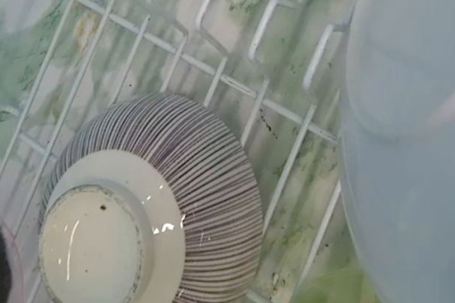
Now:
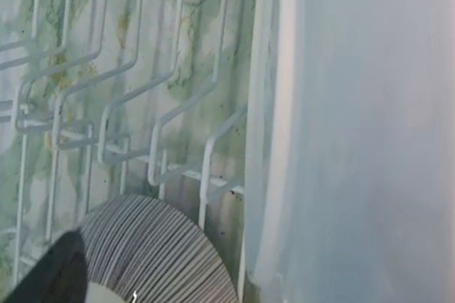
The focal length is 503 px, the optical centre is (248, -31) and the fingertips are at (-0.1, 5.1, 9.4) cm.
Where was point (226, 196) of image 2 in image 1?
[261, 131]
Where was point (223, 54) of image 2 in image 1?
out of view
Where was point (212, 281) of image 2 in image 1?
[245, 198]
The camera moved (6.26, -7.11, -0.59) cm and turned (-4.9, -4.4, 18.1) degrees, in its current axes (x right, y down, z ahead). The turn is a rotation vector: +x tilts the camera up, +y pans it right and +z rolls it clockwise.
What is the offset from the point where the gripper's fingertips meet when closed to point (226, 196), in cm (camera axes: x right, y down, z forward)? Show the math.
Match in image 1: (261, 131)
Lens distortion: small
With the camera's turn undone = (261, 131) rotated by (4.9, 4.4, -18.1) degrees = (341, 69)
Disparity in y = 69 - 196 = -127 px
Pixels from centre = 69 - (-31) = 100 px
Depth = (focal length × move down - pixels from centre × move ahead) / disparity = (503 × (-7.11) - 100 × (-0.59)) / (-127) = (-3576.33 - (-59)) / (-127) = -3517.33 / (-127) = 27.7 cm
Right of the camera ≈ -1.2 cm
Down from the camera ≈ 11.8 cm
Offset = (right, down, depth) - fingertips = (-1.2, 11.8, 27.7) - (-0.1, 5.1, 9.4) = (-1.1, 6.7, 18.3) cm
Between the fingers? no
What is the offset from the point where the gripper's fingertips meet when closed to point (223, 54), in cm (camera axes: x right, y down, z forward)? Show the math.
Match in image 1: out of view, so can't triangulate
Estimated depth ≈ 28.7 cm
Right of the camera ≈ -1.4 cm
Down from the camera ≈ 4.5 cm
Offset = (right, down, depth) - fingertips = (-1.4, 4.5, 28.7) - (-0.1, 5.1, 9.4) = (-1.3, -0.6, 19.3) cm
Between the fingers? no
